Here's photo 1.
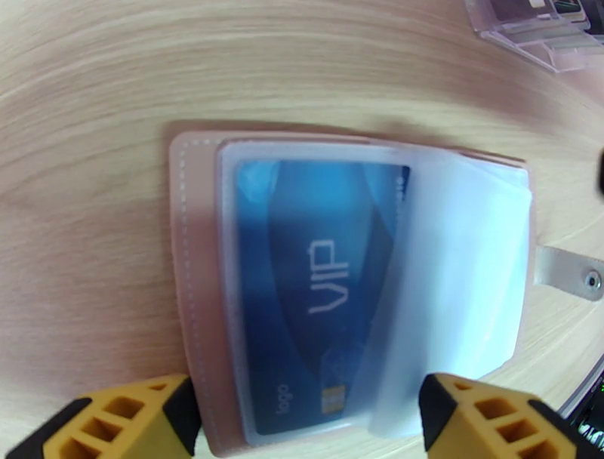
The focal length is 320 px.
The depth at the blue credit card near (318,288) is 9 cm.
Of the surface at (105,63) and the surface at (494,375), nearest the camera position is the surface at (105,63).
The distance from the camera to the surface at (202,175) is 8 cm.
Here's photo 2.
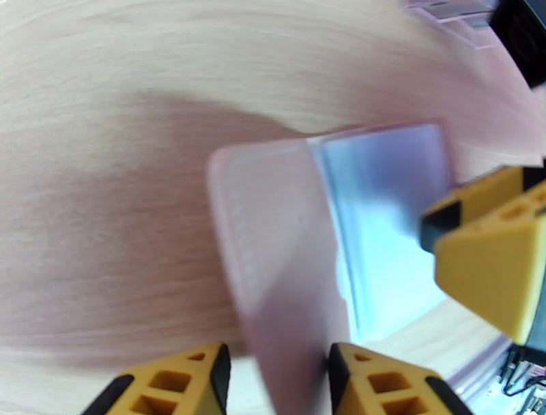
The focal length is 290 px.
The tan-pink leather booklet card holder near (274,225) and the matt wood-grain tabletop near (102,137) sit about 7 cm from each other.
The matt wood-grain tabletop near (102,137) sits 9 cm from the camera.
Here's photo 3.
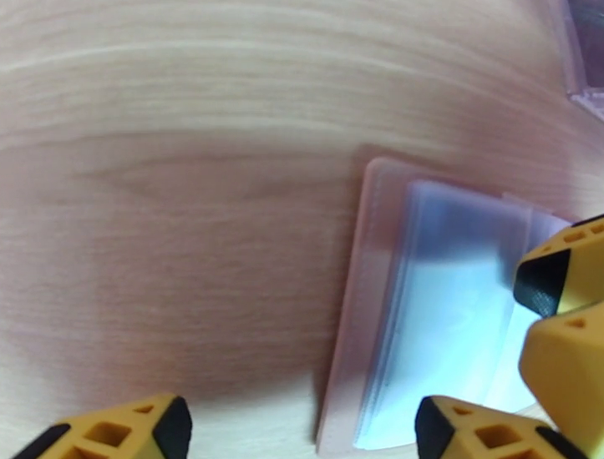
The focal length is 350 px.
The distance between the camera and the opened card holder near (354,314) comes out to 11 cm.
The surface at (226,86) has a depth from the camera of 9 cm.
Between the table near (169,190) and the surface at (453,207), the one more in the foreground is the table near (169,190).
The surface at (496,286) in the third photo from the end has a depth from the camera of 11 cm.
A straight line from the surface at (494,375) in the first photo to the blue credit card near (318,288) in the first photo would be 13 cm long.
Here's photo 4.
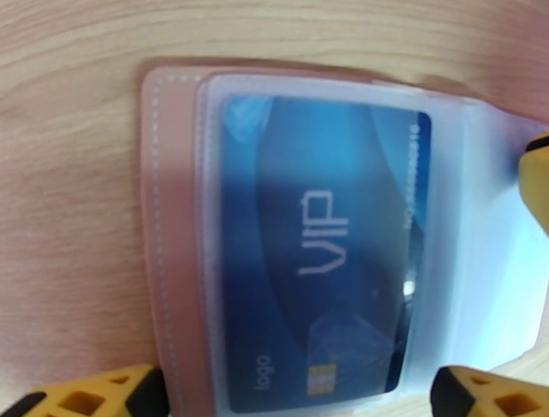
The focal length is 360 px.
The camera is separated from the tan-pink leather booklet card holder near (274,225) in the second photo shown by 9 cm.
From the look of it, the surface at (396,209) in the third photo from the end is 13 cm from the camera.
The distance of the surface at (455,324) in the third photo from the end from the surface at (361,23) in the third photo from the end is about 21 cm.
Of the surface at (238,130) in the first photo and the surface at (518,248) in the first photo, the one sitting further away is the surface at (518,248) in the first photo.
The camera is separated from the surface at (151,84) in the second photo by 9 cm.
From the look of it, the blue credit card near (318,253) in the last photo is 9 cm from the camera.
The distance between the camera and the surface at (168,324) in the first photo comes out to 9 cm.
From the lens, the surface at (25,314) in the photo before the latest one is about 8 cm away.
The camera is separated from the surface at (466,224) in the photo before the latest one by 11 cm.
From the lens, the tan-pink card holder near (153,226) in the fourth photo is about 8 cm away.
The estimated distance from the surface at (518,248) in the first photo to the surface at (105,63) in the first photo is 18 cm.
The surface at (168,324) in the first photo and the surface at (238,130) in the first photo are 6 cm apart.
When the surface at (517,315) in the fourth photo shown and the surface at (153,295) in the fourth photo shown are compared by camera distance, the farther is the surface at (517,315) in the fourth photo shown.
